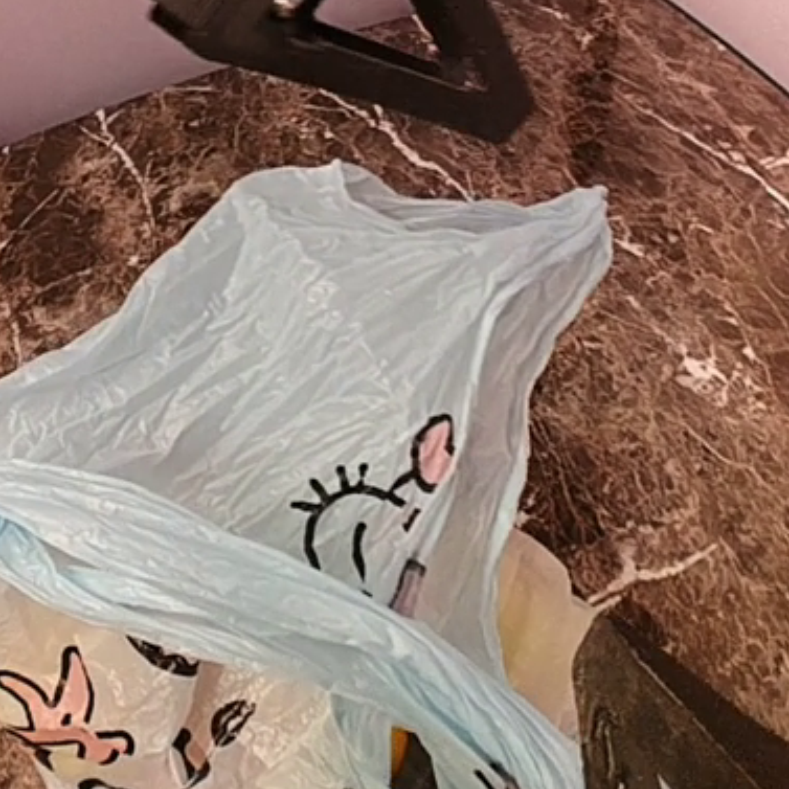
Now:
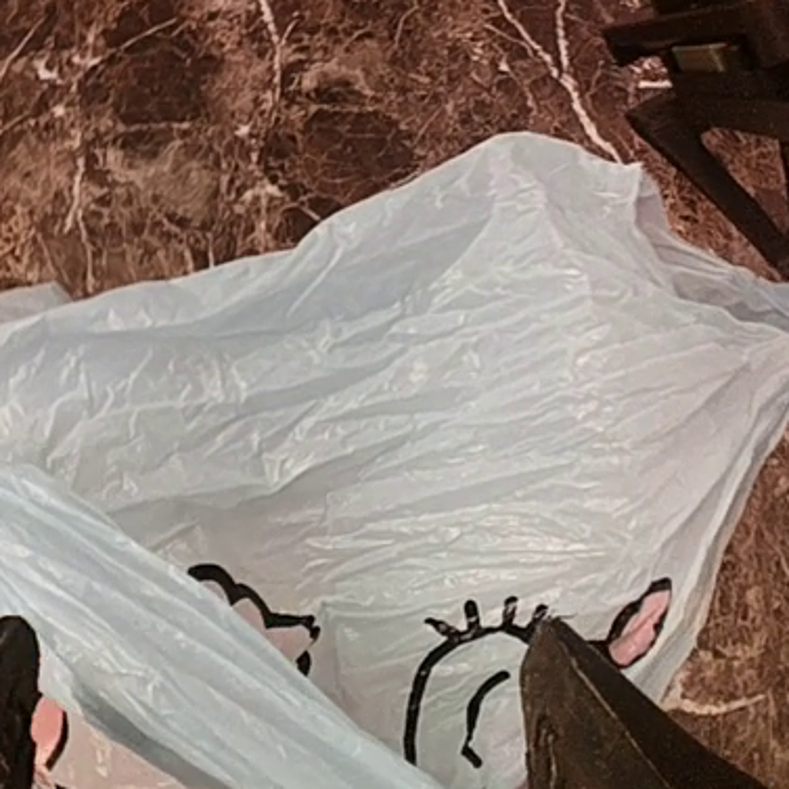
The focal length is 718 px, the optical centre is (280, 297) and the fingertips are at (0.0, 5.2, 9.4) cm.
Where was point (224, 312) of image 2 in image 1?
[94, 351]
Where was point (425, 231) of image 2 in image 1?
[203, 258]
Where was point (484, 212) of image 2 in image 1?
[239, 233]
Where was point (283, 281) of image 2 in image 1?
[124, 321]
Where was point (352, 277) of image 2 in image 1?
[168, 303]
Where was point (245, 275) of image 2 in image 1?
[104, 327]
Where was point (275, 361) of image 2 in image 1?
[139, 373]
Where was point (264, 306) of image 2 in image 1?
[119, 341]
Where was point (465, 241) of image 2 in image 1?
[233, 256]
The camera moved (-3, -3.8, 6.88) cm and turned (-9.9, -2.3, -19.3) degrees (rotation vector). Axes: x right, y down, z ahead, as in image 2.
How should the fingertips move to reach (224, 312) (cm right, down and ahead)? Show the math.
In image 1: (94, 351)
Lens distortion: small
Without the rotation = (94, 351) rotated by (9.9, 2.3, 19.3) degrees = (136, 169)
Disparity in y = 169 − 312 = -143 px
Pixels from centre = 169 − 297 = -128 px
Depth = (focal length × move down − pixels from centre × move ahead) / disparity = (718 × (-3.8) − (-128) × 6.88) / (-143) = (-2728.4 − (-880.64)) / (-143) = -1847.76 / (-143) = 12.9 cm
Right of the camera = (x − centre x) × depth / focal length = (224 − 280) × 12.9 / 718 = -1.0 cm
Down from the camera = (y − centre y) × depth / focal length = (312 − 297) × 12.9 / 718 = 0.3 cm
Offset = (right, down, depth) − fingertips = (-1.0, 0.3, 12.9) − (0.0, 5.2, 9.4) = (-1.0, -4.9, 3.5) cm
Would the fingertips close on that exact spot? no
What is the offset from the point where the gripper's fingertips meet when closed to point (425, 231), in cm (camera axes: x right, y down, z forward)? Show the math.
In image 1: (203, 258)
Lens distortion: small
Without the rotation = (203, 258) rotated by (9.9, 2.3, 19.3) degrees = (269, 115)
Disparity in x = 269 − 425 = -156 px
Pixels from centre = 269 − 280 = -11 px
Depth = (focal length × move right − pixels from centre × move ahead) / disparity = (718 × (-3) − (-11) × 6.88) / (-156) = (-2154 − (-75.68)) / (-156) = -2078.32 / (-156) = 13.3 cm
Right of the camera = (x − centre x) × depth / focal length = (425 − 280) × 13.3 / 718 = 2.7 cm
Down from the camera = (y − centre y) × depth / focal length = (231 − 297) × 13.3 / 718 = -1.2 cm
Offset = (right, down, depth) − fingertips = (2.7, -1.2, 13.3) − (0.0, 5.2, 9.4) = (2.7, -6.4, 3.9) cm
Would the fingertips close on that exact spot? no
